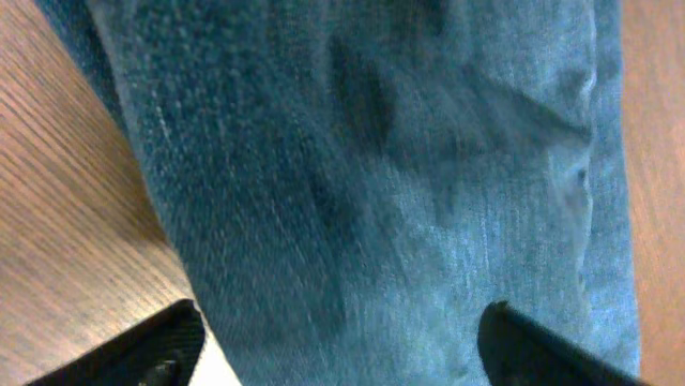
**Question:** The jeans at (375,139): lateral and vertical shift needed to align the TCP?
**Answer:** right: 1.1 centimeters, up: 4.0 centimeters

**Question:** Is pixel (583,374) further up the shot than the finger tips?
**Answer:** no

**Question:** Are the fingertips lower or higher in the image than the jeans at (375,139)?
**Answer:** lower

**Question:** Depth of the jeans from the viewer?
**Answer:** about 11.2 centimeters

